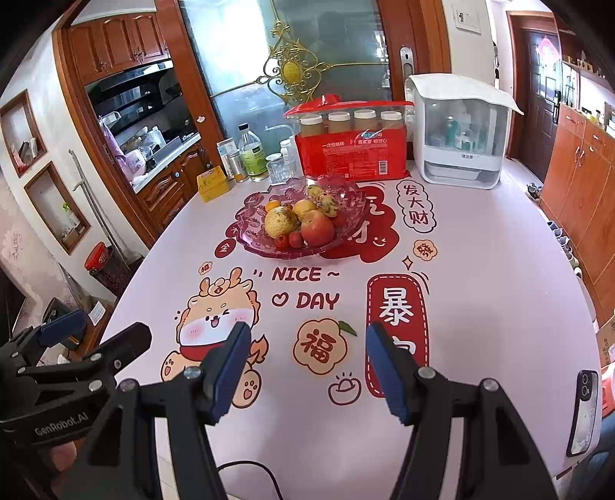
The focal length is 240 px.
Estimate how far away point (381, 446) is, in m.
0.21
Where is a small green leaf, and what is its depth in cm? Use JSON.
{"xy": [344, 325], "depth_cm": 33.8}
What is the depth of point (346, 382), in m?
0.28
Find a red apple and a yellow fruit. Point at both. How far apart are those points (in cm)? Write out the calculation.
Red apple: at (317, 226), depth ≈ 42.0 cm
Yellow fruit: at (280, 221), depth ≈ 44.6 cm
Difference in the image plane ≈ 7.1 cm
Depth difference = 44.6 − 42.0 = 2.6 cm
Distance = √(difference in the image plane² + depth difference²) = √(7.1² + 2.6²) = 7.6 cm
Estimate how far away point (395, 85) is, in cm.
49.8
